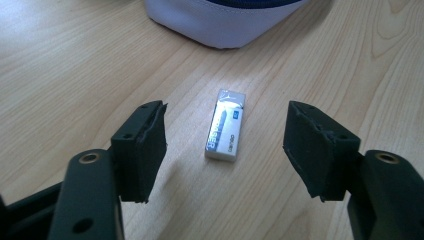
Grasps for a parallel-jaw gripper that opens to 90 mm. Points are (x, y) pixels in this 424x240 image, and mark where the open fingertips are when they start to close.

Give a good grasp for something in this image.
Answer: [[194, 120], [257, 133]]

